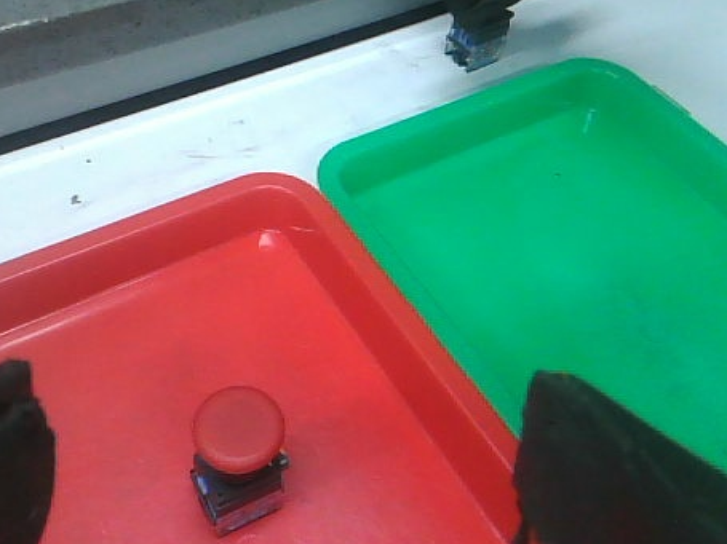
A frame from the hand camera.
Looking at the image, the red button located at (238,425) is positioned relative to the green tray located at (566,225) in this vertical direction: down.
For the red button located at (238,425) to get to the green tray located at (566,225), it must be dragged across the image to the right.
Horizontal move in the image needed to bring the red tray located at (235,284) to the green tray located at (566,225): right.
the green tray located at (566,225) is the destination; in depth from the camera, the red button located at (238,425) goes farther
